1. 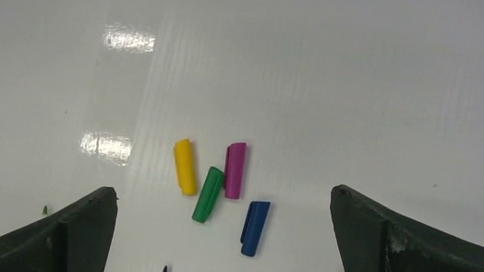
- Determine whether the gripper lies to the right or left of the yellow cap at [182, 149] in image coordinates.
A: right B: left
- A: right
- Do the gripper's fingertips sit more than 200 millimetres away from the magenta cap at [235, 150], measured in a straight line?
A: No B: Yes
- A: No
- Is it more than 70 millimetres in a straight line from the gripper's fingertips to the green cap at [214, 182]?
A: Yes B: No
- A: Yes
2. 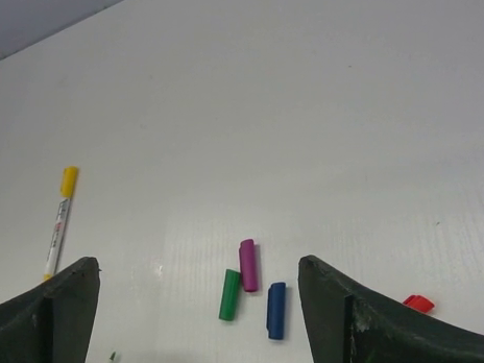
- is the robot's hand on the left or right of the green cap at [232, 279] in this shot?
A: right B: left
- B: left
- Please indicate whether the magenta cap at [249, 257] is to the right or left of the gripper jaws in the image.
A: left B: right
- B: right
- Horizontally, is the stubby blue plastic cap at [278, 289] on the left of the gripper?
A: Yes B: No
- B: No
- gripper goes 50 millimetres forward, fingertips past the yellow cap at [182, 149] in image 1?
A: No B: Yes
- A: No
